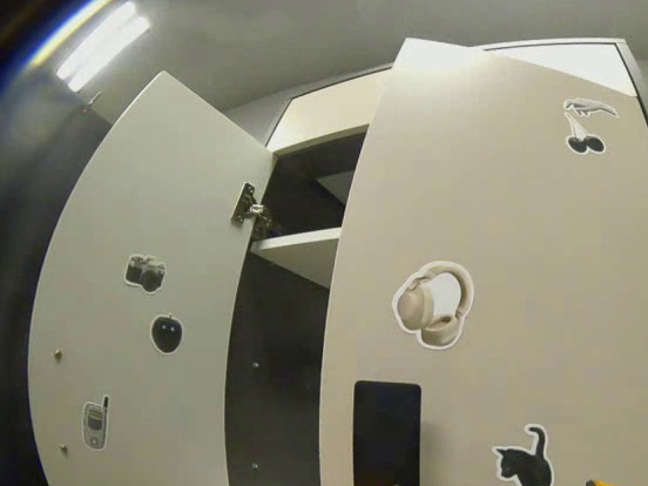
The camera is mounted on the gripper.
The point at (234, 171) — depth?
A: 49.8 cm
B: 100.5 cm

A: 49.8 cm

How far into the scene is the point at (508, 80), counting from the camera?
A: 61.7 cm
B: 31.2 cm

B: 31.2 cm

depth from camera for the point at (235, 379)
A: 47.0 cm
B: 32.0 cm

A: 47.0 cm

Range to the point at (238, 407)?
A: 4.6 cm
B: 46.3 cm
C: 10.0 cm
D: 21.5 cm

B: 46.3 cm

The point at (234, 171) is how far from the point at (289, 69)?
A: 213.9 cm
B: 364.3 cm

A: 213.9 cm

